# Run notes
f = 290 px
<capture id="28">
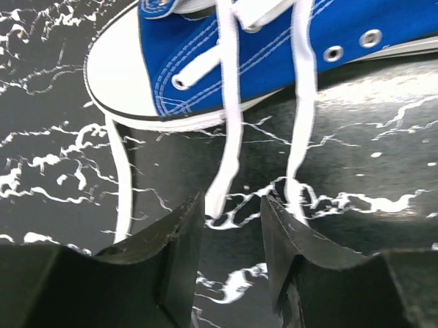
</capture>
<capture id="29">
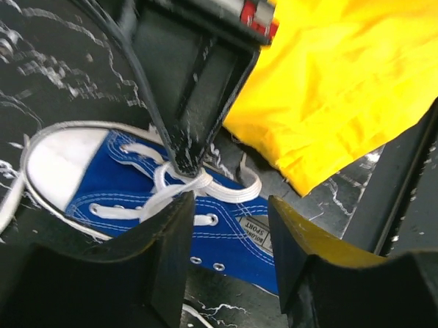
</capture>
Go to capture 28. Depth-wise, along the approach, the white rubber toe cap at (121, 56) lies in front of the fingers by 8 centimetres.
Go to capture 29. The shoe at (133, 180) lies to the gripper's left.
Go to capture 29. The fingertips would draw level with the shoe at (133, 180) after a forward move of 5 centimetres.
